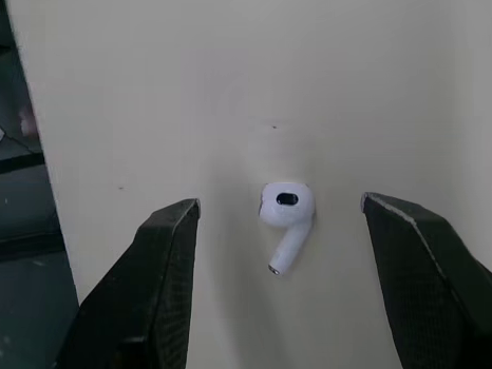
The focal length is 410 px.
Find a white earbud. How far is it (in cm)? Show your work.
Location: (286, 208)
Opposite edges: (287, 182), (287, 270)
Size in the image = 270 - 182 = 88 px
True size ≈ 2.8 cm
Distance from the camera = focal length · true size / size in the image = 410 · 2.8 / 88 = 13.0 cm
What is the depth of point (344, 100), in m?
0.131
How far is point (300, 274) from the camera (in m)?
0.140
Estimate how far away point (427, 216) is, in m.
0.079
